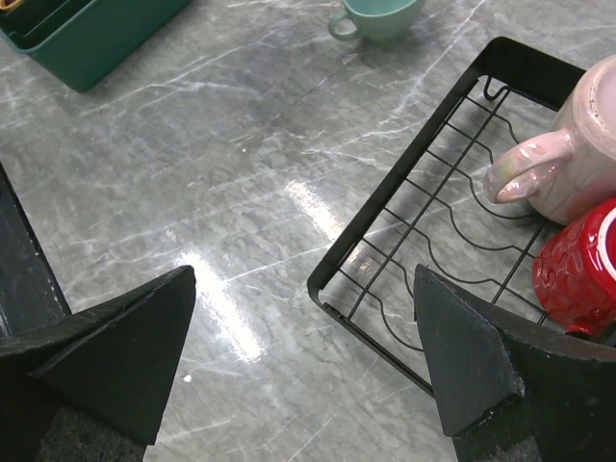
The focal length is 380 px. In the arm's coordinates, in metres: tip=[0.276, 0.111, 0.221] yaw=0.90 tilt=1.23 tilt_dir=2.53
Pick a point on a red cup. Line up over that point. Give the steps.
Red cup: pixel (574, 273)
Going straight down, the gripper lands at: (348, 324)
Error right in the image ≈ 0.156 m
Error up in the image ≈ 0.024 m
Image right, in the arm's axes = (cos(yaw), sin(yaw)) = (cos(0.90), sin(0.90)) = (0.622, 0.783)
Image up, in the arm's axes = (-sin(yaw), cos(yaw)) = (-0.783, 0.622)
Move = error right × image right + error up × image up = 0.156 × (0.622, 0.783) + 0.024 × (-0.783, 0.622) = (0.078, 0.137) m
Target = tip + move = (0.276, 0.111) + (0.078, 0.137) = (0.354, 0.248) m
Length of the move = √(0.078² + 0.137²) = 0.158 m
Lined up already (within 0.02 m)? 0.158 ≥ 0.02, so no
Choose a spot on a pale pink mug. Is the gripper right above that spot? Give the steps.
Pale pink mug: pixel (563, 168)
Going straight down, the gripper lands at: (348, 324)
Error right in the image ≈ 0.158 m
Error up in the image ≈ 0.095 m
Image right, in the arm's axes = (cos(yaw), sin(yaw)) = (cos(0.90), sin(0.90)) = (0.622, 0.783)
Image up, in the arm's axes = (-sin(yaw), cos(yaw)) = (-0.783, 0.622)
Move = error right × image right + error up × image up = 0.158 × (0.622, 0.783) + 0.095 × (-0.783, 0.622) = (0.024, 0.183) m
Target = tip + move = (0.276, 0.111) + (0.024, 0.183) = (0.300, 0.294) m
Length of the move = √(0.024² + 0.183²) = 0.185 m
Lined up (within 0.02 m)? 0.185 ≥ 0.02, so no
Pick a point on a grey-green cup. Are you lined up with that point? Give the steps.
Grey-green cup: pixel (381, 21)
Going straight down, the gripper lands at: (348, 324)
Error right in the image ≈ 0.045 m
Error up in the image ≈ 0.299 m
Image right, in the arm's axes = (cos(yaw), sin(yaw)) = (cos(0.90), sin(0.90)) = (0.622, 0.783)
Image up, in the arm's axes = (-sin(yaw), cos(yaw)) = (-0.783, 0.622)
Move = error right × image right + error up × image up = 0.045 × (0.622, 0.783) + 0.299 × (-0.783, 0.622) = (-0.206, 0.221) m
Target = tip + move = (0.276, 0.111) + (-0.206, 0.221) = (0.070, 0.332) m
Length of the move = √((-0.206)² + 0.221²) = 0.302 m
Lined up (within 0.02 m)? 0.302 ≥ 0.02, so no
